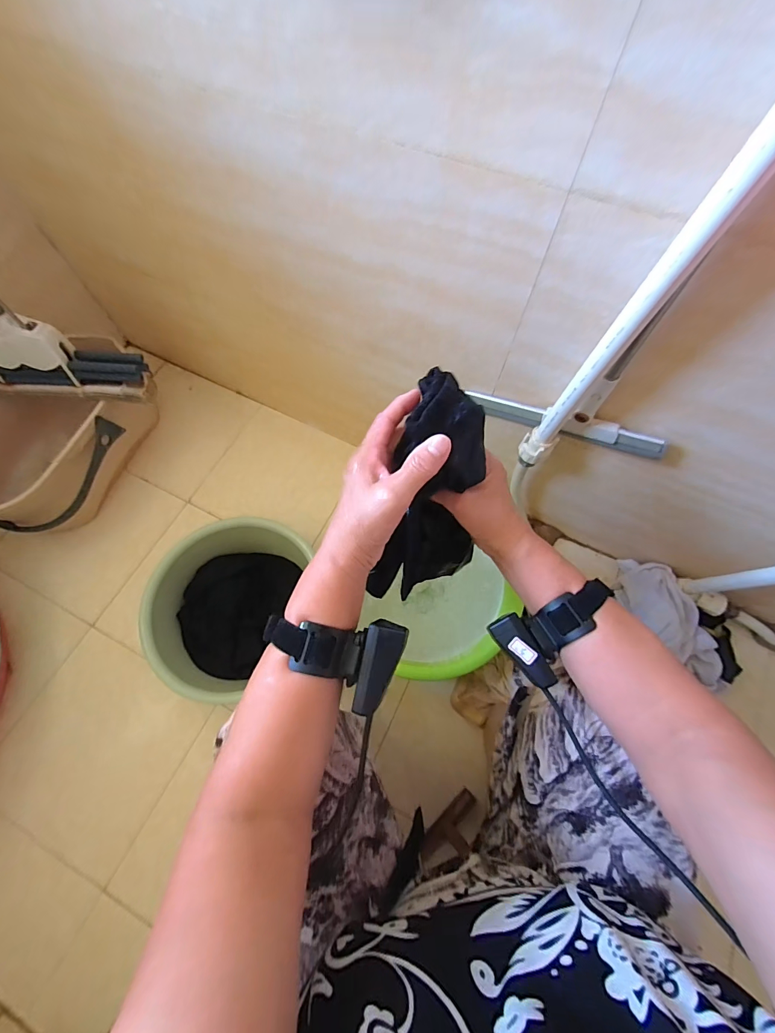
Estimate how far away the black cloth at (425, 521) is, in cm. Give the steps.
Edge pixels: (450, 372), (404, 600)
Physical size ≈ 23.5 cm
Size in pixels = sqrt((450 - 404)^2 + (600 - 372)^2) = 233 px
Focal length ≈ 380 px
Distance from the camera = focal length * physical size / size in pixels = 380 * 23.5 / 233 = 38.3 cm
